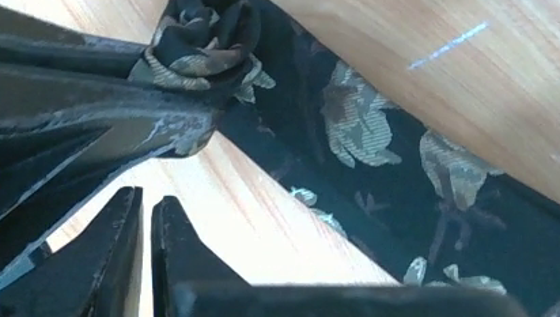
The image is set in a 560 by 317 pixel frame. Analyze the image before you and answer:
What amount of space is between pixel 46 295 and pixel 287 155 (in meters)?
0.120

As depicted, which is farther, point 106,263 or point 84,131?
point 84,131

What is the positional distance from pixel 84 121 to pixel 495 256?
0.113 meters

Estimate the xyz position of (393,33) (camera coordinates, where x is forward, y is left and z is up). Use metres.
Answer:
(0.171, -0.031, 0.035)

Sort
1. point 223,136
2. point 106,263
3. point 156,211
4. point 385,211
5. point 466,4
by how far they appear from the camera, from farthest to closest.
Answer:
point 223,136, point 385,211, point 466,4, point 156,211, point 106,263

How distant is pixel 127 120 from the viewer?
0.455 ft

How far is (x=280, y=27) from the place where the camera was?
0.594ft

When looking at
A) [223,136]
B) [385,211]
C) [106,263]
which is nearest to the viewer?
[106,263]

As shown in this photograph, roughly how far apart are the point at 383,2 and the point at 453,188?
55 mm

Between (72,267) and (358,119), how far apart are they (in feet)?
0.350

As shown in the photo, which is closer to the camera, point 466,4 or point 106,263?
point 106,263

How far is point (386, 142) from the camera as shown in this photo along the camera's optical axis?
175mm

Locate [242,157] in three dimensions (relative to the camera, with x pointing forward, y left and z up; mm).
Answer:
(210, 14, 1)

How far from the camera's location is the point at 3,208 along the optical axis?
0.126 m

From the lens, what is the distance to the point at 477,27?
0.525 feet

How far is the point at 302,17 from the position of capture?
7.16 inches

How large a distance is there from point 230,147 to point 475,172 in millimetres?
82

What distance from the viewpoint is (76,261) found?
0.092 metres

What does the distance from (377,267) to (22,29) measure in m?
0.132

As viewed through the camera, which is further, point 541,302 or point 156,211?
point 541,302

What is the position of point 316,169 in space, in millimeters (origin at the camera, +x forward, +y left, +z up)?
(187, -10, -3)

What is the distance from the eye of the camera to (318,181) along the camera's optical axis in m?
0.188

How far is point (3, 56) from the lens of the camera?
0.114 meters
